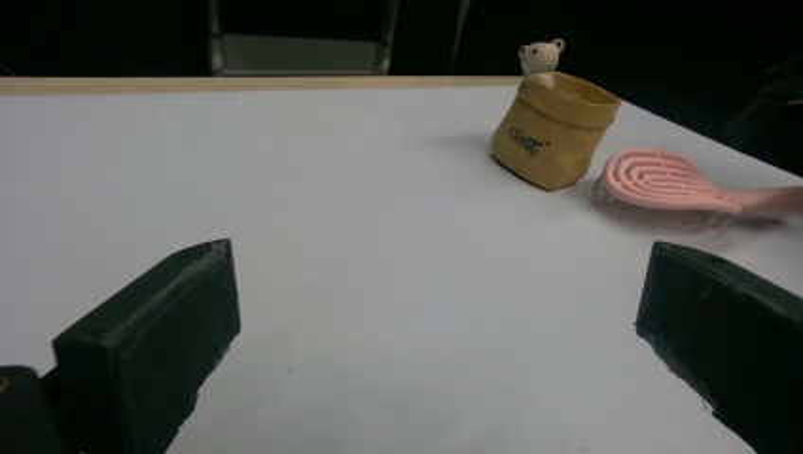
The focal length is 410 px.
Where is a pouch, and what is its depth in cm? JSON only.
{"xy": [552, 133], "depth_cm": 31.6}
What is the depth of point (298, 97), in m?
0.40
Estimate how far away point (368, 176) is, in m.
0.30
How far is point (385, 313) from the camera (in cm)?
19.7
